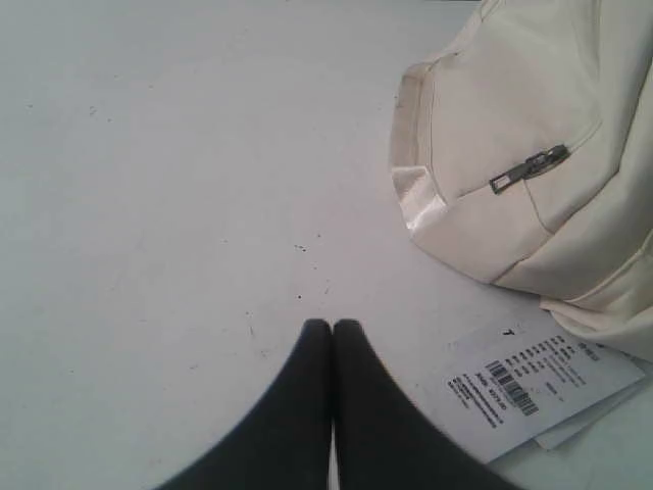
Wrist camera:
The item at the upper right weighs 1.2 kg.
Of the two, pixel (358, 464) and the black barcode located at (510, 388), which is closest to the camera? Pixel (358, 464)
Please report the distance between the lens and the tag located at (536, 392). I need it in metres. 0.247 m
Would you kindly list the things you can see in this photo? There is a cream fabric item with a dark zip pull, paper tags with printed text and a barcode, and dark gripper fingers over a pale, speckled surface.
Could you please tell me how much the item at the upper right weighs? The item at the upper right weighs 1.2 kg.
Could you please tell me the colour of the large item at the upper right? Cream or off-white
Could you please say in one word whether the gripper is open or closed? Closed
